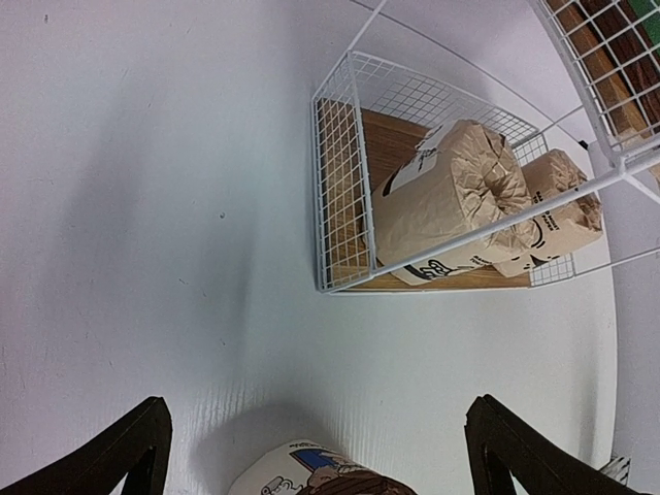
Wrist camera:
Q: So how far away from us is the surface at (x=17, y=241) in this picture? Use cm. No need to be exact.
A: The camera is separated from the surface at (x=17, y=241) by 20 cm.
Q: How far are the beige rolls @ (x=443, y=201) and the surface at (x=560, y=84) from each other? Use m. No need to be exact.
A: Straight-line distance, the beige rolls @ (x=443, y=201) to the surface at (x=560, y=84): 0.59 m.
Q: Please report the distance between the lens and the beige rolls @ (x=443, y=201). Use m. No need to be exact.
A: The beige rolls @ (x=443, y=201) is at a depth of 0.22 m.
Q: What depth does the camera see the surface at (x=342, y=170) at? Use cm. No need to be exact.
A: Looking through the camera, the surface at (x=342, y=170) is about 31 cm away.
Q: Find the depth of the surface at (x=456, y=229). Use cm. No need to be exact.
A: The range from the camera to the surface at (x=456, y=229) is 22 cm.
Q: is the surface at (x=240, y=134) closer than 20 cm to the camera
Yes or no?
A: No
